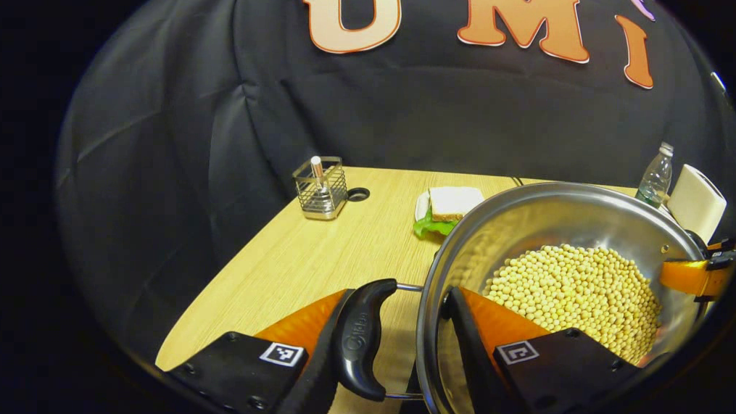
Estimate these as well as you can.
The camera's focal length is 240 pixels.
| far object the spot at (262, 101) vs the spot at (431, 309) | The spot at (262, 101) |
| range to the spot at (420, 175) | 59.1 centimeters |
| depth at the spot at (371, 254) | 36.8 centimeters |
